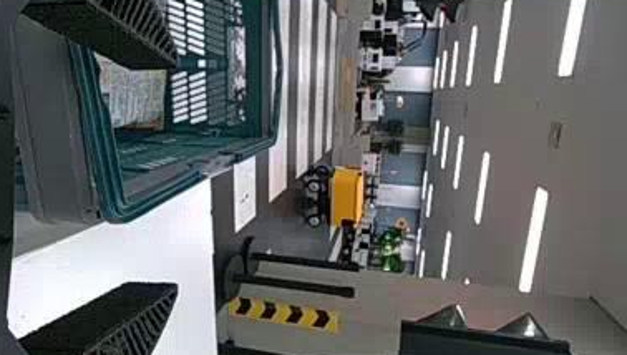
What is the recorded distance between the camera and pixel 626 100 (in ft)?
8.438

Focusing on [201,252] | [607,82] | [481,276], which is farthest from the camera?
[481,276]

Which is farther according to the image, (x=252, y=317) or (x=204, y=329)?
(x=252, y=317)

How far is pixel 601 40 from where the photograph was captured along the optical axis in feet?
9.673

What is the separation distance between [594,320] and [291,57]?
3.278 metres

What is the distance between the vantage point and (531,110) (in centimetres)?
428.0

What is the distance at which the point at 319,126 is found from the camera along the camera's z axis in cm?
524.9

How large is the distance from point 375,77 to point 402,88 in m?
2.753

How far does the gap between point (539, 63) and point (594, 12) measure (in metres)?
1.091

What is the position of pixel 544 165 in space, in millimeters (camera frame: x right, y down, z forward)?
(2460, -133, 3786)

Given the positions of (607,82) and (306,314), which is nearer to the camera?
(306,314)

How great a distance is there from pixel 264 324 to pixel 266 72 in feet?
8.017

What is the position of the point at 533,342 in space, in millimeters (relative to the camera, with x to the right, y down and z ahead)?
(956, 719, 1548)

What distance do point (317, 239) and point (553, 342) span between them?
4392 mm

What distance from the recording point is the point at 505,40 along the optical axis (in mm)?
5512

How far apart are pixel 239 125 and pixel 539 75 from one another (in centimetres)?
469.0

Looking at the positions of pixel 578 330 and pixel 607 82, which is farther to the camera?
pixel 607 82

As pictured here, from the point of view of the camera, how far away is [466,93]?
797.8cm

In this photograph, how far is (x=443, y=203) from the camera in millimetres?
9466

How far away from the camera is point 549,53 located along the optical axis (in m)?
3.902

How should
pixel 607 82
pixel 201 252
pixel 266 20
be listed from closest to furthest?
pixel 266 20
pixel 201 252
pixel 607 82

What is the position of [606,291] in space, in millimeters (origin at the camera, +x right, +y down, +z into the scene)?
(2150, 836, 2610)

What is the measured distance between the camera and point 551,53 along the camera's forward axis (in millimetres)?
3871
